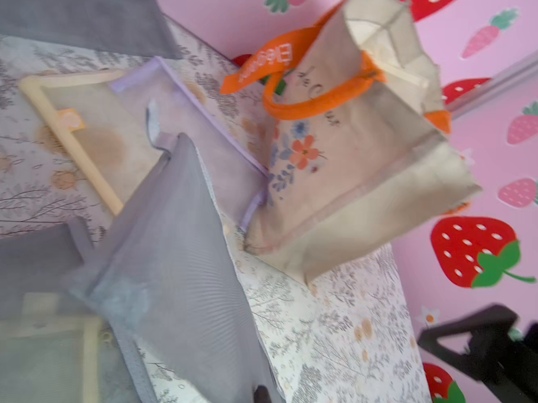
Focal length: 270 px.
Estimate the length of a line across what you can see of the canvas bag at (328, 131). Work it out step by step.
Physical span ≈ 29.4 cm
Opposite edges: (283, 34), (382, 245)
Span in the image = sqrt((382 - 283)^2 + (245 - 34)^2) = 233 px
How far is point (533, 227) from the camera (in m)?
0.589
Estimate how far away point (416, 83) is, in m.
0.404
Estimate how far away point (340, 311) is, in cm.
48.9
